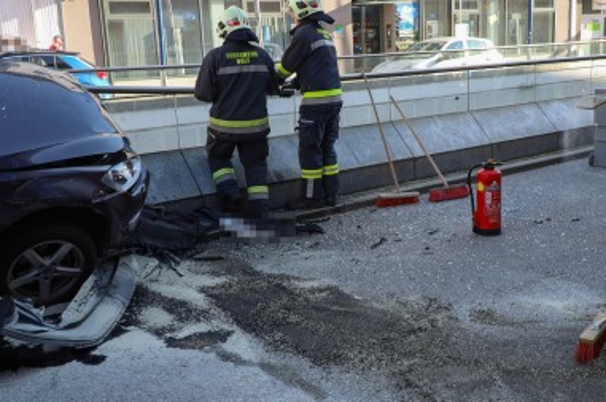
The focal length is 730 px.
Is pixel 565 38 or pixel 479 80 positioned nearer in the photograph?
pixel 479 80

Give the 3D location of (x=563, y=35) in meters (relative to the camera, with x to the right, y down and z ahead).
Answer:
(11.49, -7.29, 31.16)

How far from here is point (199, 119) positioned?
23.4 ft

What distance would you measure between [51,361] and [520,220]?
444 centimetres

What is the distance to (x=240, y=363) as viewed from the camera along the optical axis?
409 cm

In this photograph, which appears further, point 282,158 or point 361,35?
point 361,35

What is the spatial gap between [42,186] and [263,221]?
2.43m

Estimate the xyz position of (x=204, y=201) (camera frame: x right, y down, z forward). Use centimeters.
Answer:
(-91, 0, 683)

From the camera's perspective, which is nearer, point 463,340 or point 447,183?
point 463,340

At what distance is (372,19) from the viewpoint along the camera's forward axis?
27213 mm

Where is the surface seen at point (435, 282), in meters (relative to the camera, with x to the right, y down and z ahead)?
(0.97, 0.59, 5.27)

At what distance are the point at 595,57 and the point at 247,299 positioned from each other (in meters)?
8.10

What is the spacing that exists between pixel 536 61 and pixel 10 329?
804cm

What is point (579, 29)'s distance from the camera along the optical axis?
104ft

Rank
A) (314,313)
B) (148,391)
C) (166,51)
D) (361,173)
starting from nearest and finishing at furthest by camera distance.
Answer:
(148,391) < (314,313) < (361,173) < (166,51)

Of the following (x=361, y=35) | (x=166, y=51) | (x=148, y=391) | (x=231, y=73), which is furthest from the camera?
(x=361, y=35)

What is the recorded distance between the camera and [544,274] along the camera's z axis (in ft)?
17.5

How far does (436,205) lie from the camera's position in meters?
7.40

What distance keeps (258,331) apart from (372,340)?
28.4 inches

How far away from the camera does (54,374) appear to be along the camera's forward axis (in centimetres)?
402

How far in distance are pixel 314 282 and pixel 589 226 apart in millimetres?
2796

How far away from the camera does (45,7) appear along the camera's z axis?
2135cm

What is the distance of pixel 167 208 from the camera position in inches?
258
